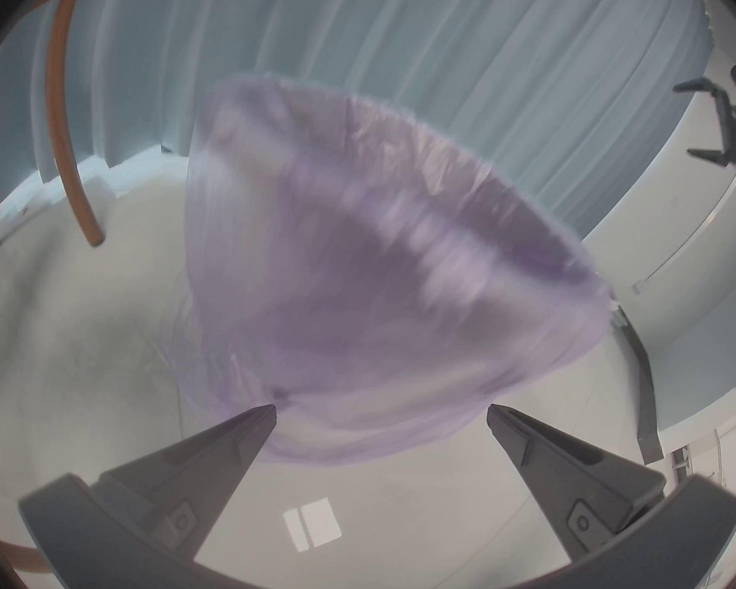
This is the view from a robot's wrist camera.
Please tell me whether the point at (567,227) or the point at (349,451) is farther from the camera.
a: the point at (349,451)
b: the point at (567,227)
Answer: b
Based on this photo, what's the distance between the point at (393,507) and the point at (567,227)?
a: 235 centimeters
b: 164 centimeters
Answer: b
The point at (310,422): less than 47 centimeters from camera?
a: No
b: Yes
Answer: b
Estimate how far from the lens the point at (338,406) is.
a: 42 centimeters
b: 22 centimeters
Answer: b
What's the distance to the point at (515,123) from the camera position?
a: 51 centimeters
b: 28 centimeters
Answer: a
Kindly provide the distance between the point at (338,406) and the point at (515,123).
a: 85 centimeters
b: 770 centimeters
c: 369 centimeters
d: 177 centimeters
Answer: a
